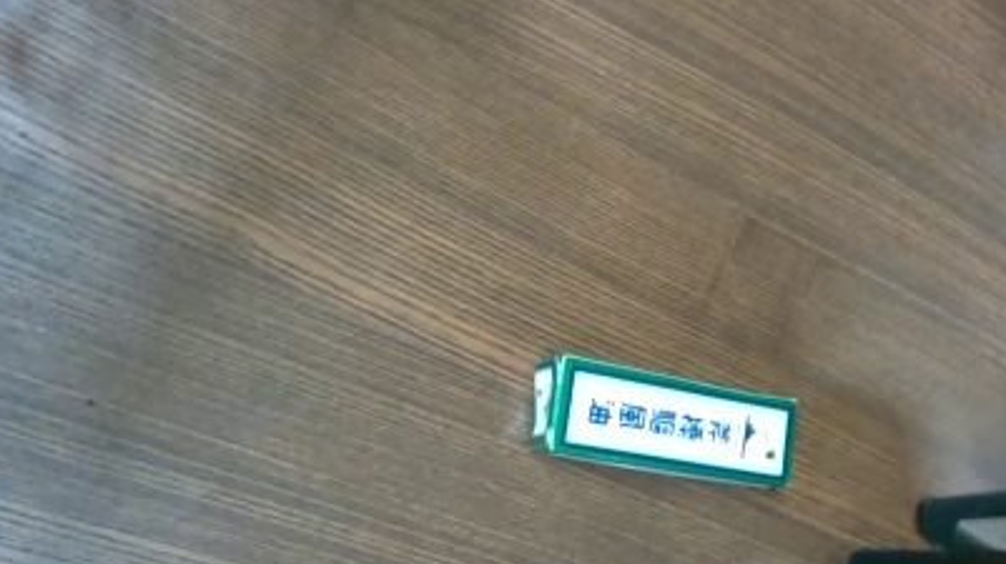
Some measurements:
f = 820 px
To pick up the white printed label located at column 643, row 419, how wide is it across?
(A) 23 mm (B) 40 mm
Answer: A
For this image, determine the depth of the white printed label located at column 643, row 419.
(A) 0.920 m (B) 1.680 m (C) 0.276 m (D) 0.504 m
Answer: C
